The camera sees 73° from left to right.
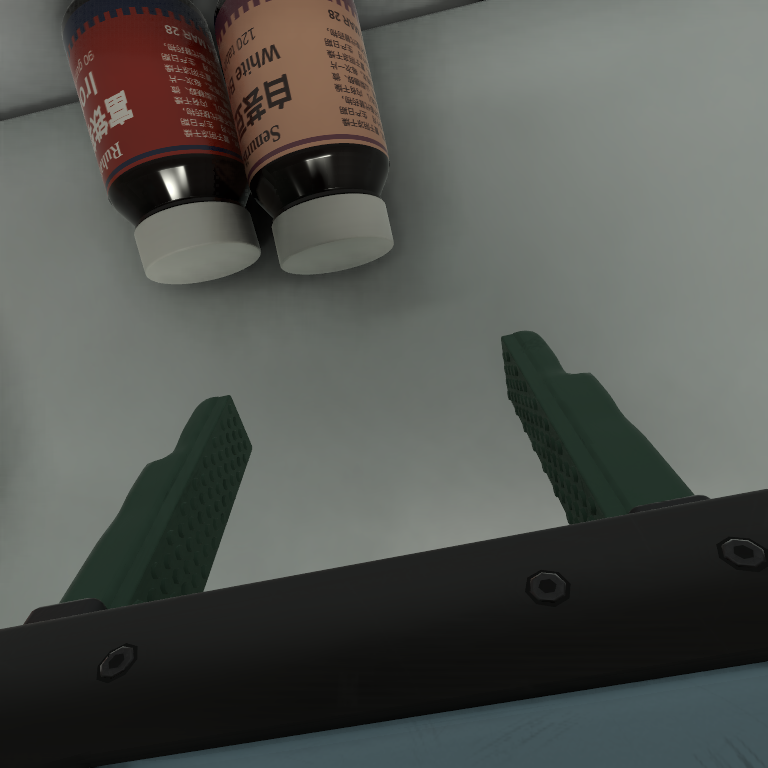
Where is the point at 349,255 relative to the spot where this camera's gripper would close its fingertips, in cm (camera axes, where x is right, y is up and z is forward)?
(-1.2, 6.3, 9.0)

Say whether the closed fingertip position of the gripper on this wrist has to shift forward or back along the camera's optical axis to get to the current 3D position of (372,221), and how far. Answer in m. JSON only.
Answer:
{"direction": "forward", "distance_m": 0.070}

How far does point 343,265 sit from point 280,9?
0.11 m

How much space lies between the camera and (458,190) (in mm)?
269

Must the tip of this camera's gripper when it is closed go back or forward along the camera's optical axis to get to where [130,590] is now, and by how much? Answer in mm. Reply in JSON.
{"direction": "back", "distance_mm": 63}

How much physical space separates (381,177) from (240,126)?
0.07m

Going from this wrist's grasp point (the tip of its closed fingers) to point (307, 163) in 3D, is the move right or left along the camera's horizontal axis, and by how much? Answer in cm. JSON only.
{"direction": "left", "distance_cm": 2.7}

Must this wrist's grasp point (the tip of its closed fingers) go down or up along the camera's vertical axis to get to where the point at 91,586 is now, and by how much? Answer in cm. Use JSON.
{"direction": "down", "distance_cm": 3.3}

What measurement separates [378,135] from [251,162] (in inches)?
2.23

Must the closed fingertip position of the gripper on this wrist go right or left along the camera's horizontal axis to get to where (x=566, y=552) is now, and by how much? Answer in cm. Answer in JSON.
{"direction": "right", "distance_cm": 2.5}

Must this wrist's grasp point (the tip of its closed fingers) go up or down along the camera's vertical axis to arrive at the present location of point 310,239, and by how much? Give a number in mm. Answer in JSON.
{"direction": "up", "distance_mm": 64}

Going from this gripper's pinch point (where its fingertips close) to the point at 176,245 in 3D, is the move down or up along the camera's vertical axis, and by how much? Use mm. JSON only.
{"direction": "up", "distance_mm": 62}

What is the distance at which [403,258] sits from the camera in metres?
0.27

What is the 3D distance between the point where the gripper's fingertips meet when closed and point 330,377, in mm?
126

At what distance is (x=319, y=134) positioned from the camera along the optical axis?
0.21 m

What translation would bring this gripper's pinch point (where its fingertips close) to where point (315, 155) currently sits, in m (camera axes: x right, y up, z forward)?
(-0.024, 0.096, 0.058)

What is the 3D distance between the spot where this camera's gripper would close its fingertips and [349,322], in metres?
0.13

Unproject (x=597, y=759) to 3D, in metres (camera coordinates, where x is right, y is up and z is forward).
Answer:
(0.017, -0.030, 0.041)

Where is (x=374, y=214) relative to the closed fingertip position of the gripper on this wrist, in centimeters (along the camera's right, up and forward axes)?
(0.0, 7.7, 7.1)

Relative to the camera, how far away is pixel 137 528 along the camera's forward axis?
0.10 metres
